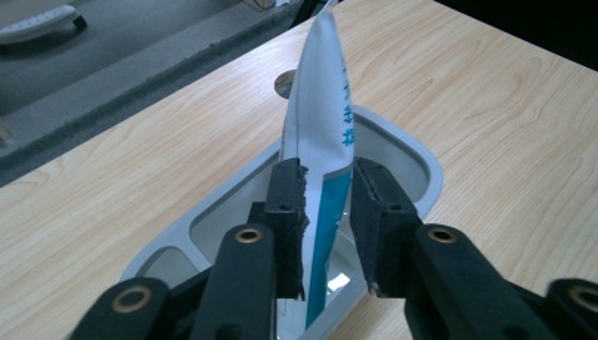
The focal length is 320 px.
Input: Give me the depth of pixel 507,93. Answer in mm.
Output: 334mm
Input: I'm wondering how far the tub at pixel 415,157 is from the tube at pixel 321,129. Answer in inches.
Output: 3.2in
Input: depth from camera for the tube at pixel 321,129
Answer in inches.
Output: 3.9in
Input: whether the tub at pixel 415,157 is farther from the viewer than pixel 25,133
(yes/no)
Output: no
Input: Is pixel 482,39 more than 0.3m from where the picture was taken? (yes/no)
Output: yes
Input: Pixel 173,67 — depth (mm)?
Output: 1330mm
